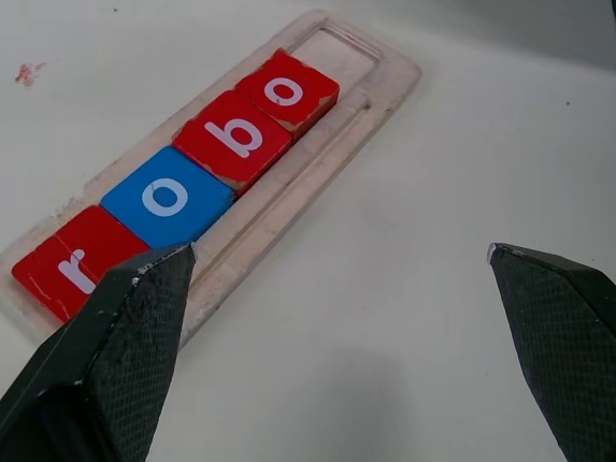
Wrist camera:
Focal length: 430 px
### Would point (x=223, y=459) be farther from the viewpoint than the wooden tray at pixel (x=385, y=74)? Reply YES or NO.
NO.

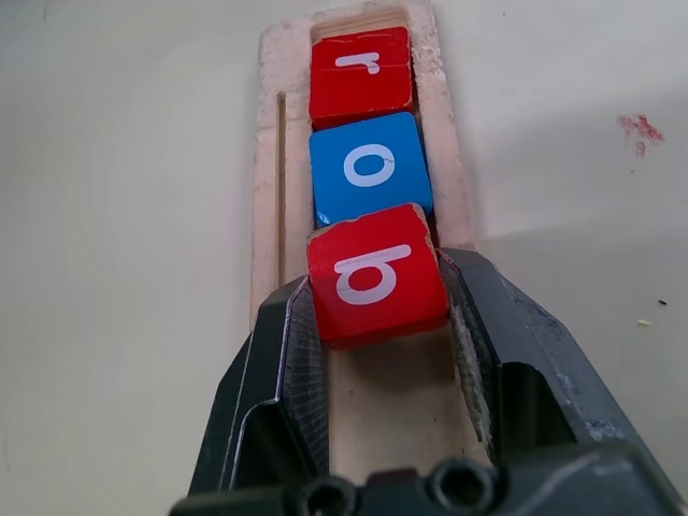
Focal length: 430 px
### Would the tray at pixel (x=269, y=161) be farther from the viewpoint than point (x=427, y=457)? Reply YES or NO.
YES.

